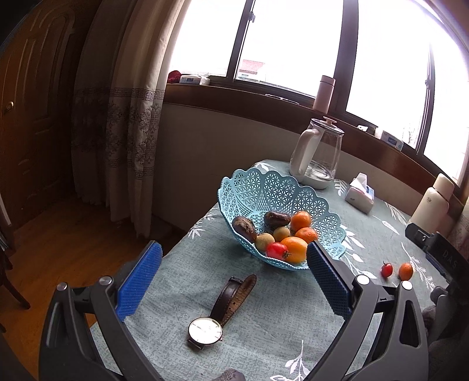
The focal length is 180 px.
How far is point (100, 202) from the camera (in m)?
1.149
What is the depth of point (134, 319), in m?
0.127
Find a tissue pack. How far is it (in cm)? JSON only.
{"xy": [360, 196], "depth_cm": 43.6}
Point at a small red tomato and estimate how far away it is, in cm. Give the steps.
Location: (277, 250)
Edges: (266, 247), (288, 253)
Apparent size = sqrt((288 - 266)**2 + (253 - 247)**2) = 23 px
Physical size ~ 2.8 cm
Depth = focal length * physical size / apparent size = 180 * 2.8 / 23 = 21.9 cm
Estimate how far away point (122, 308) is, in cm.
5.5
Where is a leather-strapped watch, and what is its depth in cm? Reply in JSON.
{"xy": [205, 331], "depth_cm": 13.0}
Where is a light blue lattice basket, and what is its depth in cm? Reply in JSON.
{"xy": [251, 192], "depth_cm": 33.2}
